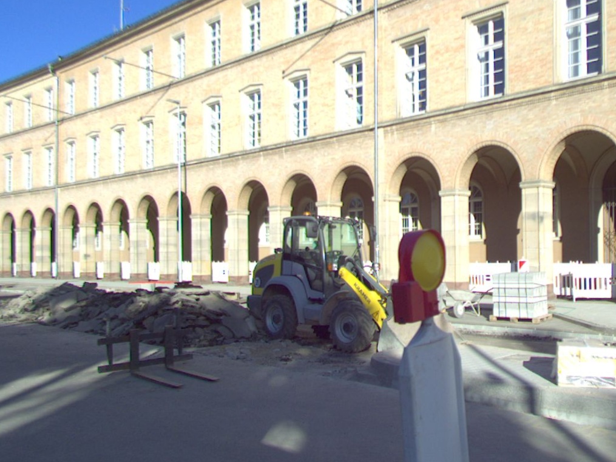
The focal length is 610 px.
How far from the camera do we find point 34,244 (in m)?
51.7

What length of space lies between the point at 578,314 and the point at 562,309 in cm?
125

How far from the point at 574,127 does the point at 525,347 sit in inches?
311

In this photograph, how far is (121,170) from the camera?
121 ft

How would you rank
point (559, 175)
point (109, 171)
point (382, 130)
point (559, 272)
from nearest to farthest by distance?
1. point (559, 272)
2. point (559, 175)
3. point (382, 130)
4. point (109, 171)

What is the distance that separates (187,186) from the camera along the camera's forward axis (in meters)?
31.4

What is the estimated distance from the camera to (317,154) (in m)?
24.2

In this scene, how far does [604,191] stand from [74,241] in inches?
1564

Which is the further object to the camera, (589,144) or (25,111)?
(25,111)

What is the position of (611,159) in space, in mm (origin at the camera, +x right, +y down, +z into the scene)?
(9639, -2238, 18135)

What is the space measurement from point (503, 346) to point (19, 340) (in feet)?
29.5

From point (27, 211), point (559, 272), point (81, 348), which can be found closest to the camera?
point (81, 348)

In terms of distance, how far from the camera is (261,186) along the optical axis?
2685cm

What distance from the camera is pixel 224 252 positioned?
3439 centimetres

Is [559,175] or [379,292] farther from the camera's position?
[559,175]

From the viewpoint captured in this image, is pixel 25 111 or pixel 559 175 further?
pixel 25 111

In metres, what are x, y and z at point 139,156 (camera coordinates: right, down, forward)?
(-8.97, -3.96, 34.95)

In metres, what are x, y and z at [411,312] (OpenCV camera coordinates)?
(1.76, 1.33, 10.03)

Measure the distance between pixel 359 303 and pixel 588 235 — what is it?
38.3 feet

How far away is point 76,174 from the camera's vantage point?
1589 inches

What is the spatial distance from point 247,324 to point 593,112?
10.7 meters

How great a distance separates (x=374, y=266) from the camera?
38.3 feet

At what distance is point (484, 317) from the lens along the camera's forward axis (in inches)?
566
